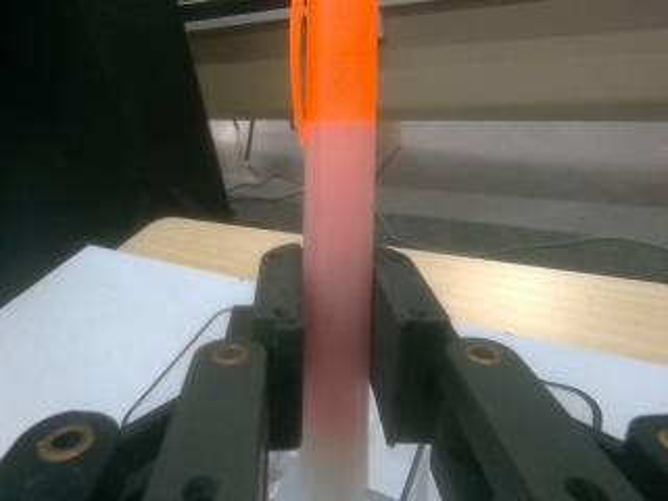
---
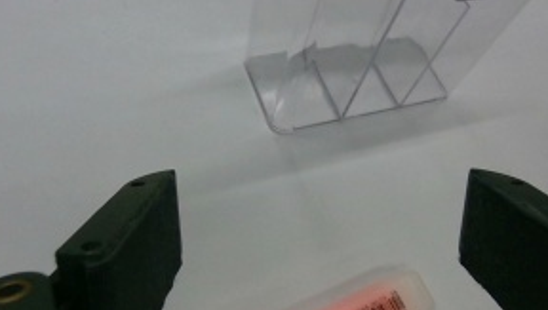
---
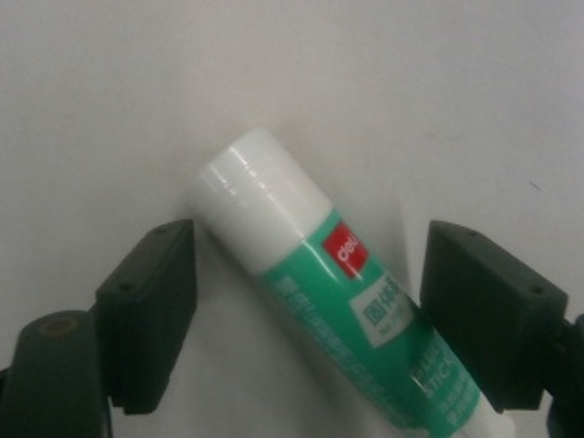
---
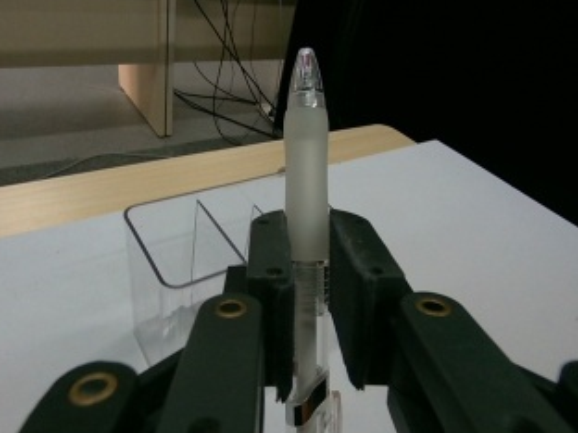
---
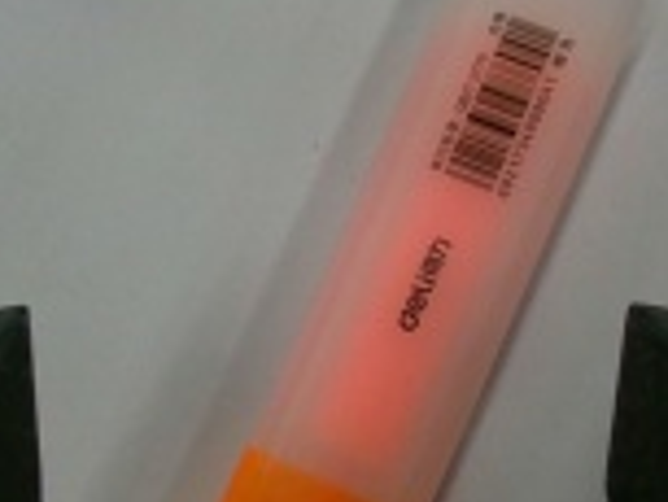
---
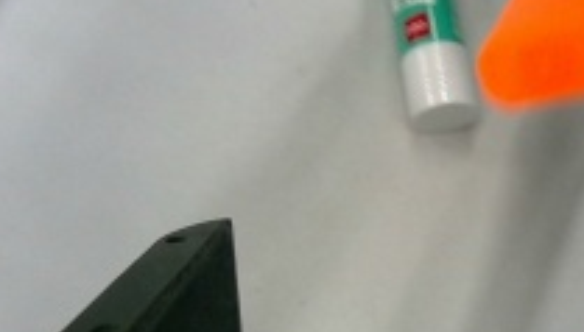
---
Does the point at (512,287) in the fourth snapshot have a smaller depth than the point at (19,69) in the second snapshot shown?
No
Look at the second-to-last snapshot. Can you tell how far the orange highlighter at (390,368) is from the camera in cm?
~12.0 cm
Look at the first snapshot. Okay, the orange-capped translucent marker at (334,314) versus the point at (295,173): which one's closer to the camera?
The orange-capped translucent marker at (334,314)
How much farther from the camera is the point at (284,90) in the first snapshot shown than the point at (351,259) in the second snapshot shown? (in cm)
143.9 cm
